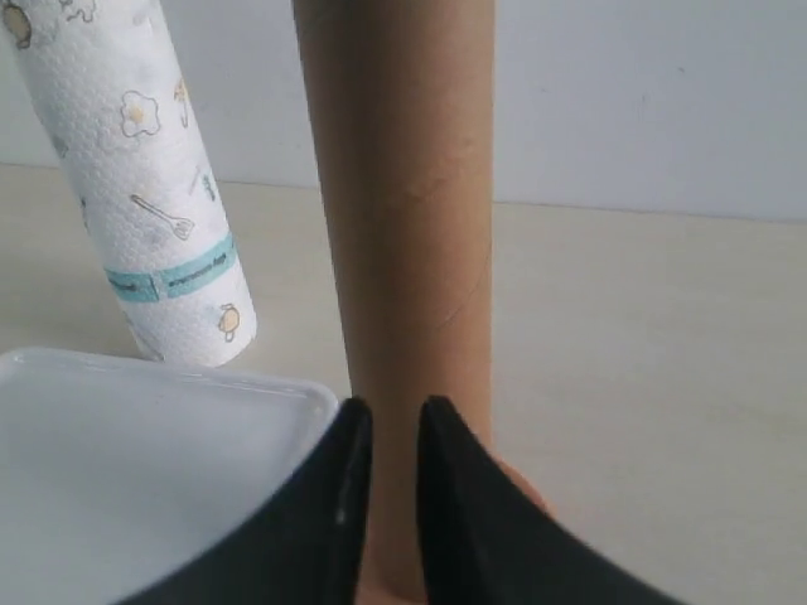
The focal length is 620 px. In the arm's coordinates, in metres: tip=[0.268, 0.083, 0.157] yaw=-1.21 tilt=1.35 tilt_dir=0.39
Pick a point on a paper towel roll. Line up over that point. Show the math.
Paper towel roll: pixel (96, 62)
Where the gripper would land: below the image
Gap right in the image ≈ -0.150 m
Gap up in the image ≈ 0.239 m
Image right, in the arm's axes = (cos(yaw), sin(yaw)) = (cos(-1.21), sin(-1.21)) = (0.353, -0.936)
Image up, in the arm's axes = (-sin(yaw), cos(yaw)) = (0.936, 0.353)
Move = gap right × image right + gap up × image up = -0.150 × (0.353, -0.936) + 0.239 × (0.936, 0.353) = (0.171, 0.225) m
Goal = tip + move = (0.268, 0.083) + (0.171, 0.225) = (0.439, 0.308) m
Length of the move = √(0.171² + 0.225²) = 0.283 m
Already lined up (within 0.02 m)? 0.283 ≥ 0.02, so no
